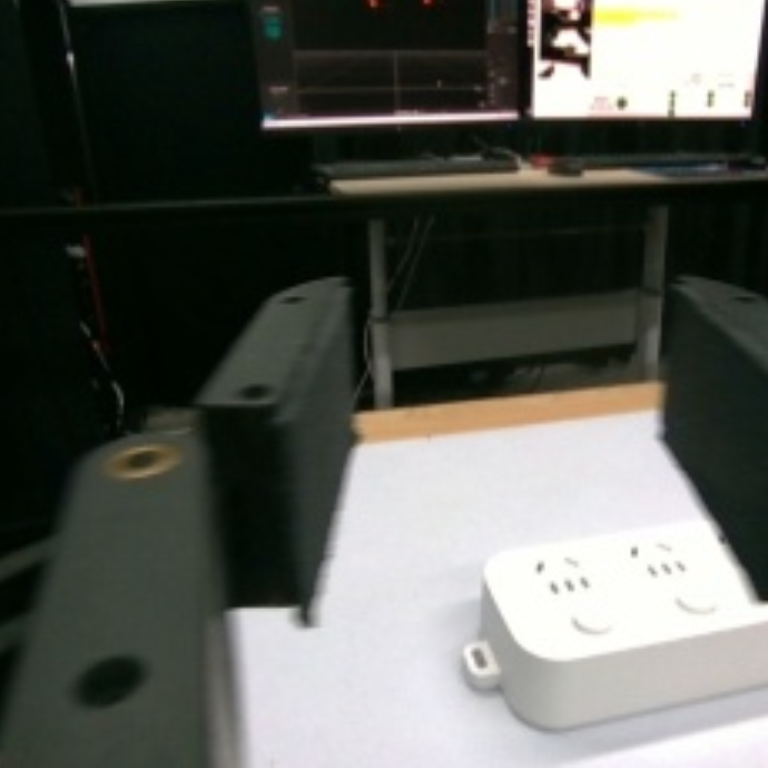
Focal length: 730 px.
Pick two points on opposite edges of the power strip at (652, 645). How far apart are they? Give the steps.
Actual span ≈ 7.3 cm
Opposite edges: (630, 533), (665, 707)
Apparent span = √((665 - 630)² + (707 - 533)²) = 177 px
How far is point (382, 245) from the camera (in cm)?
184.5
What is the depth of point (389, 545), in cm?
37.4
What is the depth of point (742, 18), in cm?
184.6
